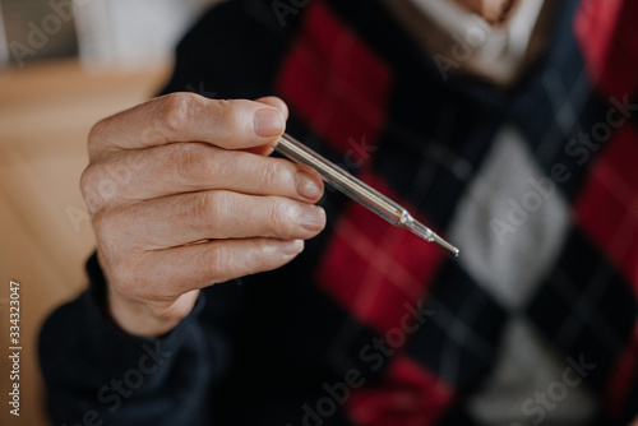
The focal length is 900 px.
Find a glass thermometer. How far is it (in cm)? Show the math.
Position in the image: (359, 190)
Edges: (277, 139), (457, 254)
Apparent size = √((457 − 277)² + (254 − 139)²) = 214 px
True size ≈ 9.0 cm
Depth = focal length × true size ÷ apparent size = 900 × 9.0 ÷ 214 = 37.9 cm
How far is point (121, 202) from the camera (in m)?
0.41
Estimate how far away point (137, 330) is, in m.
0.47
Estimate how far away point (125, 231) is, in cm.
40.4
